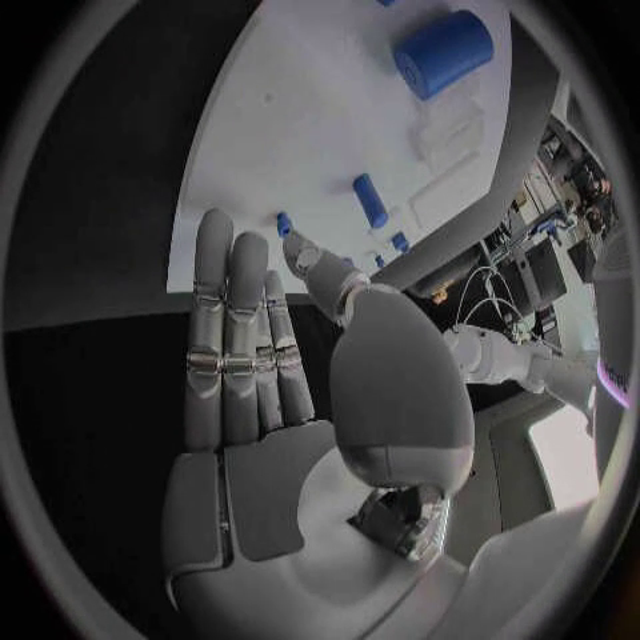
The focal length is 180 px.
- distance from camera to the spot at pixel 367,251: 279 millimeters
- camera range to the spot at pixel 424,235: 303 millimeters
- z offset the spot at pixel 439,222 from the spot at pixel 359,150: 150 millimeters
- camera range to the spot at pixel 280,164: 105 millimeters
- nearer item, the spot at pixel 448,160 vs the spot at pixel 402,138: the spot at pixel 402,138
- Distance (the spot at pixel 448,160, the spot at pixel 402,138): 87 millimeters
